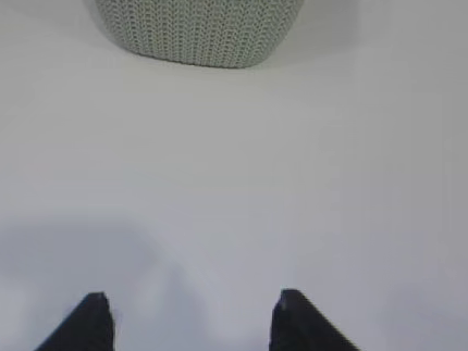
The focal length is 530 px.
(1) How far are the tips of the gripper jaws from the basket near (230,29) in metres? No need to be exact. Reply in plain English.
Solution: It's 0.26 meters.
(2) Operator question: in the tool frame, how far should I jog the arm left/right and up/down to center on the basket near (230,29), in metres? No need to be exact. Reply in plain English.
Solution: You'd move 0.03 meters right and 0.03 meters up.
